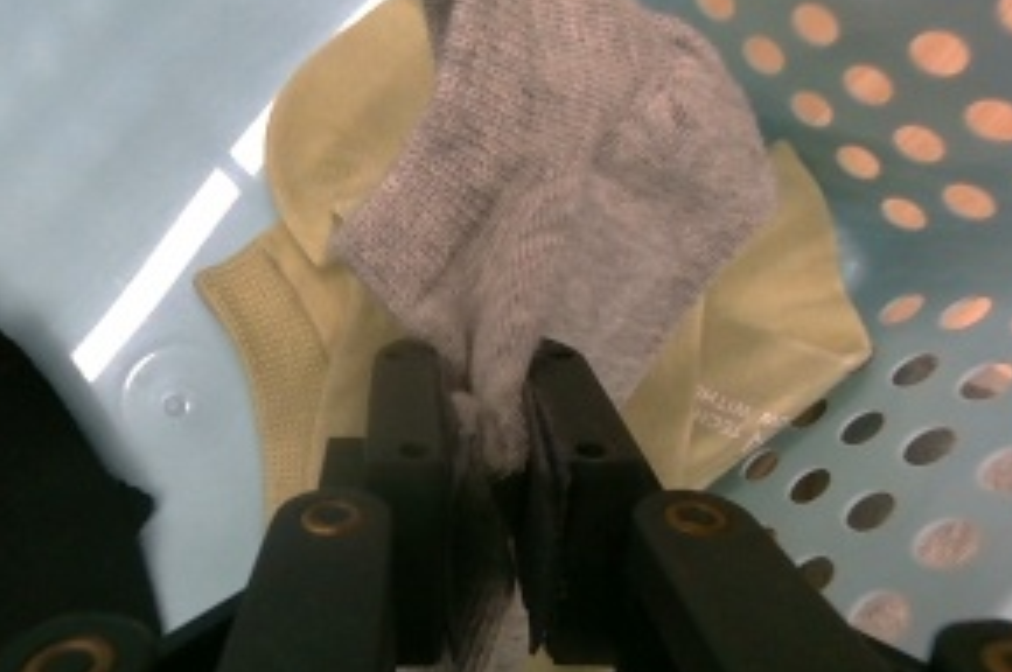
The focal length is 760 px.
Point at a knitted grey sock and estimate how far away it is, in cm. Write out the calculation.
Location: (569, 155)
Opposite edges: (358, 275), (691, 30)
Apparent span = sqrt((691 - 358)^2 + (275 - 30)^2) = 413 px
Actual span: about 5.8 cm
Distance from the camera = focal length * actual span / apparent span = 760 * 5.8 / 413 = 10.7 cm
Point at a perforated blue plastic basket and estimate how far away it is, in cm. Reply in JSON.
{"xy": [936, 365], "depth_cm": 13.9}
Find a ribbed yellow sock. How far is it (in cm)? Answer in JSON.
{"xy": [295, 341], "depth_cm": 16.1}
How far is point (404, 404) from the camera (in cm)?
9.0
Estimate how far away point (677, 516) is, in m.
0.072
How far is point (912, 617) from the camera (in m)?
0.108
